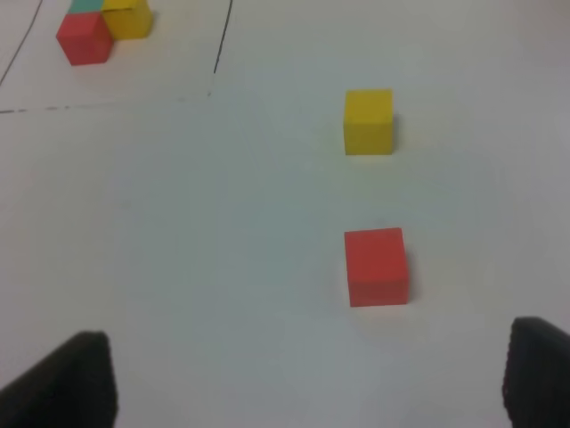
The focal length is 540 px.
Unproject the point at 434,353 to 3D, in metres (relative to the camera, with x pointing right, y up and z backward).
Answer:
(0.099, -0.093, -0.366)

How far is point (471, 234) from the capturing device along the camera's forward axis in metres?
0.420

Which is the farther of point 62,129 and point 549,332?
point 62,129

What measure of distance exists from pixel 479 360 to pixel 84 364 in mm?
312

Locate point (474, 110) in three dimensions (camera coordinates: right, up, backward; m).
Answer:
(0.172, 0.096, -0.502)

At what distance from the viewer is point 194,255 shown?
1.431 ft

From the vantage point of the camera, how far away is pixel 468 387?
35.0cm

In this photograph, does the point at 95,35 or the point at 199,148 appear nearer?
the point at 199,148

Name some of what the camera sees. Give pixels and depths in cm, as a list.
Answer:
- red cube [376,266]: 36.6 cm
- yellow cube [370,120]: 44.6 cm

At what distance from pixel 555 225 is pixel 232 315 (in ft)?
0.832

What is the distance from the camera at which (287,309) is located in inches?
15.66

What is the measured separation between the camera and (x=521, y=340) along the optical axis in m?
0.111

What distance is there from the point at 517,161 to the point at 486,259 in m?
0.105

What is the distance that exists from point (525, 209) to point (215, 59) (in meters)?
0.352

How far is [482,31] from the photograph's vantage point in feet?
1.872

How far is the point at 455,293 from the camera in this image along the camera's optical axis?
391 mm

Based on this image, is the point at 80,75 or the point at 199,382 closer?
the point at 199,382

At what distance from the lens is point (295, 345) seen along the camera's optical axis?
14.96 inches
